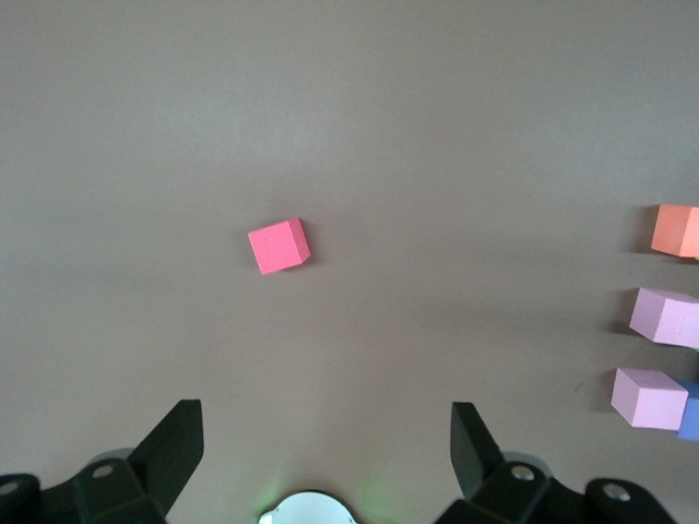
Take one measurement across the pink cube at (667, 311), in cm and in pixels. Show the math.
Physical span ≈ 6.8 cm
Edges: (663, 343), (670, 292)
Apparent span = √((670 - 663)² + (343 - 292)²) = 51 px
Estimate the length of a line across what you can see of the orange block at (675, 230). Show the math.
Physical span ≈ 6.5 cm
Edges: (674, 255), (678, 205)
Apparent span = √((678 - 674)² + (255 - 205)²) = 50 px
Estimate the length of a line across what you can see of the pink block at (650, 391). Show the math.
Physical span ≈ 8.2 cm
Edges: (647, 427), (652, 370)
Apparent span = √((652 - 647)² + (427 - 370)²) = 57 px
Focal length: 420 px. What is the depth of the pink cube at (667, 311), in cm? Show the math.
Depth = focal length · physical span / apparent span = 420 · 6.8 / 51 = 56.0 cm
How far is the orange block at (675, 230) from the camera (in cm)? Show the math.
Depth = focal length · physical span / apparent span = 420 · 6.5 / 50 = 54.6 cm
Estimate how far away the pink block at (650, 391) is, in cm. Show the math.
Depth = focal length · physical span / apparent span = 420 · 8.2 / 57 = 60.4 cm
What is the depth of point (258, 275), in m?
0.65
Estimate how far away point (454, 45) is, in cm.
55.8
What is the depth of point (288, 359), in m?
0.67
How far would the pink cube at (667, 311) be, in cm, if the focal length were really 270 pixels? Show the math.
Depth = focal length · physical span / apparent span = 270 · 6.8 / 51 = 36.0 cm
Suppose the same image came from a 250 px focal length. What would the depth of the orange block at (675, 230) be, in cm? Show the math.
Depth = focal length · physical span / apparent span = 250 · 6.5 / 50 = 32.5 cm
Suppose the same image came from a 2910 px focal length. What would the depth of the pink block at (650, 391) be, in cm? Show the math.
Depth = focal length · physical span / apparent span = 2910 · 8.2 / 57 = 418.6 cm
